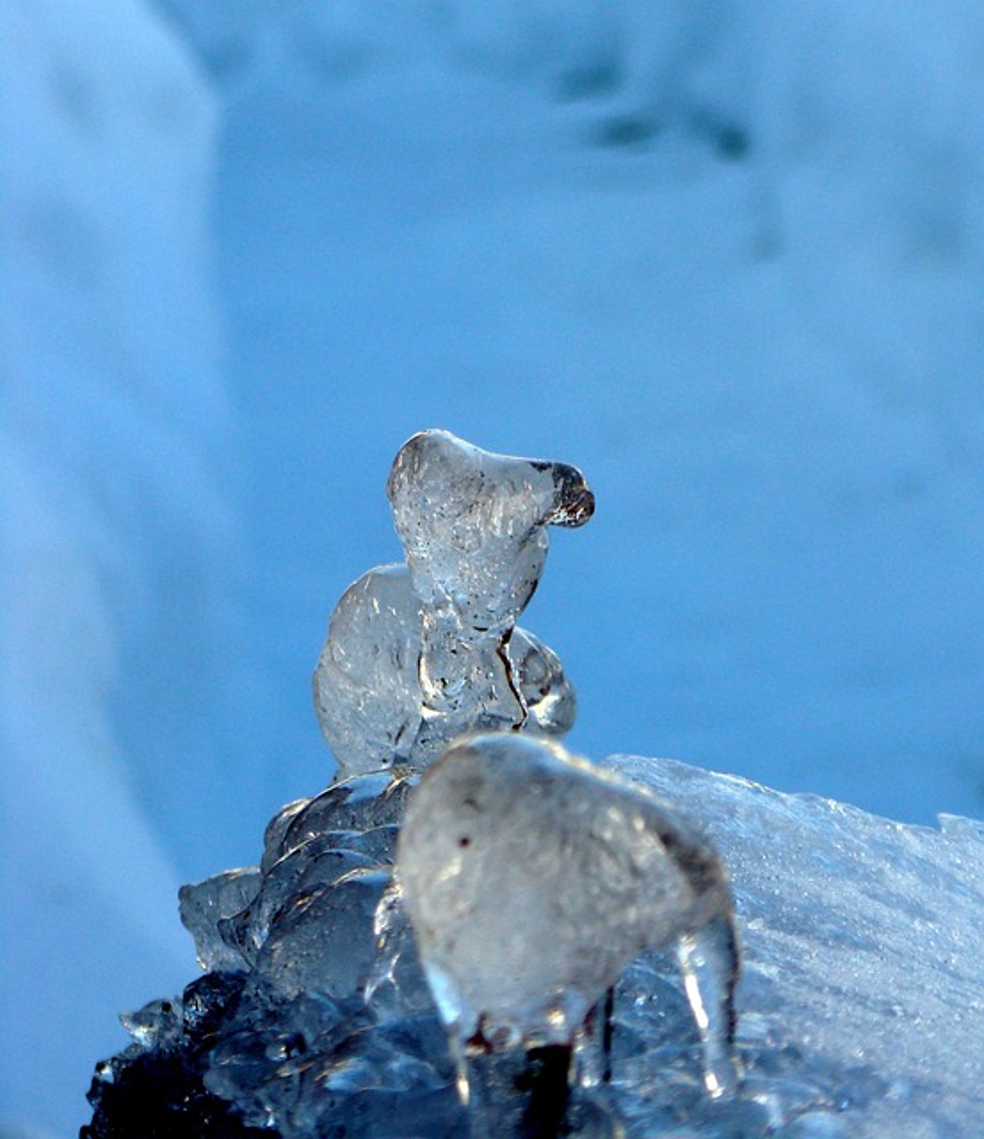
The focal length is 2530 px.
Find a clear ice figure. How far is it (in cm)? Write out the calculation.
Location: (554, 904)
Edge pixels: (415, 794), (735, 1072)
Size in the image = sqrt((735 - 415)**2 + (1072 - 794)**2) = 424 px
Actual size ~ 6.0 cm
Distance from the camera = focal length * actual size / size in the image = 2530 * 6.0 / 424 = 35.8 cm
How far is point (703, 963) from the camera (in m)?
0.372
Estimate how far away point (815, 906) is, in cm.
49.0
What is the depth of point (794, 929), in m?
0.471
